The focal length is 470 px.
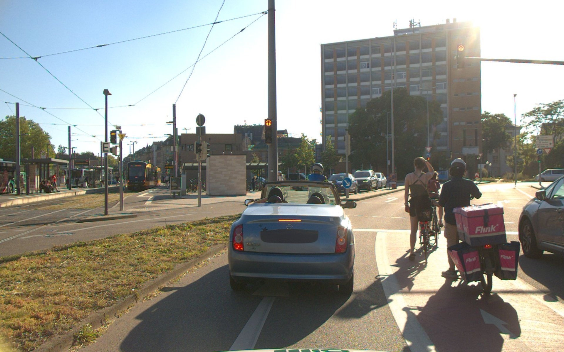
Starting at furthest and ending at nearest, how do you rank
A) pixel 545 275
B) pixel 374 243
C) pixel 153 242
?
1. pixel 374 243
2. pixel 153 242
3. pixel 545 275

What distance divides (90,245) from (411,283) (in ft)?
20.0

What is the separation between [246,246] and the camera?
19.3 ft

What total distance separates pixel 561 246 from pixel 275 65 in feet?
36.2

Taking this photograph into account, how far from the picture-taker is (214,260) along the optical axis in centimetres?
838

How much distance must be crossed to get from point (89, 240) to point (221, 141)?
62.6 metres

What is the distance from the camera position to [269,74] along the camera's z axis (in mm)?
16491

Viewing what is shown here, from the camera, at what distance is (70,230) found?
14.1 m

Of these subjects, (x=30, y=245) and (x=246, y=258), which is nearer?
(x=246, y=258)

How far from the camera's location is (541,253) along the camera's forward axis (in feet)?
29.2

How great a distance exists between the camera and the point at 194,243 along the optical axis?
960 centimetres

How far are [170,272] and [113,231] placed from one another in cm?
688

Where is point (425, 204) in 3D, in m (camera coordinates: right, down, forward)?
(2.51, 0.53, 8.58)

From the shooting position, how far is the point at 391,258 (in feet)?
28.9

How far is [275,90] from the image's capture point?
53.8ft

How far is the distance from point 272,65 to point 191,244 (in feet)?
28.9

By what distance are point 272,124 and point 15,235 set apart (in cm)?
832

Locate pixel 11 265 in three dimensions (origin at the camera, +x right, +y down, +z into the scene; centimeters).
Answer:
(-419, 133, 721)

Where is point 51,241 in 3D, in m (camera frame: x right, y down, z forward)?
(-5.74, 1.59, 11.57)

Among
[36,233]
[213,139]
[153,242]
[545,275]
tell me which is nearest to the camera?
[545,275]

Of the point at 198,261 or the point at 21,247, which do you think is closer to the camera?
the point at 198,261

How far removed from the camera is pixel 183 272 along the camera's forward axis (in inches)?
282

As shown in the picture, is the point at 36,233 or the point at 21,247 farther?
the point at 36,233
